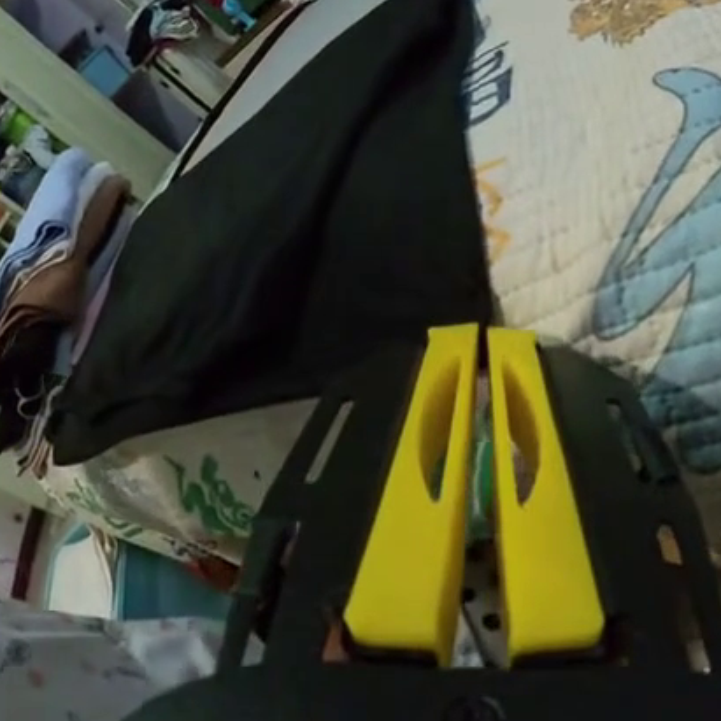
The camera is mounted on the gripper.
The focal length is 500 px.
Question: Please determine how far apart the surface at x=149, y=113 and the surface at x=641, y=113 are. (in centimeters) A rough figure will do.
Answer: That's roughly 498 centimeters.

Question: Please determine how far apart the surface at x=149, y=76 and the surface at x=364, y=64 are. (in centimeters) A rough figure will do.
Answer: That's roughly 409 centimeters.

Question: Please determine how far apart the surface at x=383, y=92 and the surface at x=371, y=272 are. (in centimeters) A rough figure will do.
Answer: That's roughly 22 centimeters.

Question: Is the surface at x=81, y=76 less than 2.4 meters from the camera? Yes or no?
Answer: no

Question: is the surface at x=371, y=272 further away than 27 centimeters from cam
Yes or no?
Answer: yes

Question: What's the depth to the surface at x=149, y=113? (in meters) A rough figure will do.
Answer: 4.18 meters from the camera.

